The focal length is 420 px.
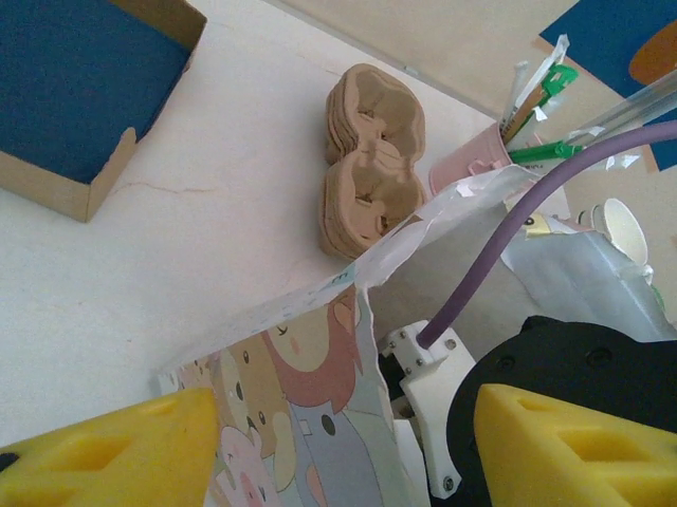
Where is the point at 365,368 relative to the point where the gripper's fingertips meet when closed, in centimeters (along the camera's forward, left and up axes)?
(2.7, -0.6, 0.1)

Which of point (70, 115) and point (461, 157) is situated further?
point (461, 157)

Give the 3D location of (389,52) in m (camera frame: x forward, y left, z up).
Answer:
(0.630, -0.077, 0.306)

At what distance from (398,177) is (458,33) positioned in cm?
32.6

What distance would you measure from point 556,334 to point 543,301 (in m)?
0.071

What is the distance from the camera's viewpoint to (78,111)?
1.088ft

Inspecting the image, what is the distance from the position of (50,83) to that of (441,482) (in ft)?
1.278

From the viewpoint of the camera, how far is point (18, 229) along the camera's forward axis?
0.949ft

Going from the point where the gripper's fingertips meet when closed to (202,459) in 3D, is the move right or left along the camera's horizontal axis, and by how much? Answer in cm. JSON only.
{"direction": "left", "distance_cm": 3.0}

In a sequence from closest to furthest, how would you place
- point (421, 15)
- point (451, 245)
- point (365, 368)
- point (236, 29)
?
point (365, 368) → point (451, 245) → point (236, 29) → point (421, 15)

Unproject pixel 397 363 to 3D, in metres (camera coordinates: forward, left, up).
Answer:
(0.202, -0.028, -0.054)

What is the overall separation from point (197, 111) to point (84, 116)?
0.330ft

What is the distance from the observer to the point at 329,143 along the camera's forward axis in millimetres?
433

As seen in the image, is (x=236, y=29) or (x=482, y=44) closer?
(x=236, y=29)

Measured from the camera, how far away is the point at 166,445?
0.229 feet

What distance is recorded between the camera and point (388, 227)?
42.8cm

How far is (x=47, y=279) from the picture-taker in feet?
0.946

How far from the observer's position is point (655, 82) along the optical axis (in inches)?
27.42

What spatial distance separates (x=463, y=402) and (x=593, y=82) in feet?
2.515

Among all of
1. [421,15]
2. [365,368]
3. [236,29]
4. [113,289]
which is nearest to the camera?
[365,368]

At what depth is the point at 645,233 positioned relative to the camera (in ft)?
2.285

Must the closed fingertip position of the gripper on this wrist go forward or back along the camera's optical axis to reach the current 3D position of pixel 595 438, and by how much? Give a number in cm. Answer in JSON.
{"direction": "back", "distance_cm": 2.3}

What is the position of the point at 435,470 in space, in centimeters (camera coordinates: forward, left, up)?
(18.2, -4.2, -9.6)

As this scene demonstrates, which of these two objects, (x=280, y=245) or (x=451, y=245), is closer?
(x=451, y=245)

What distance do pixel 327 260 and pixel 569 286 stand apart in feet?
0.881

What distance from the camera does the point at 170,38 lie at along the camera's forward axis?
40.0 centimetres

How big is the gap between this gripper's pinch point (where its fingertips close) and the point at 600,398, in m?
0.065
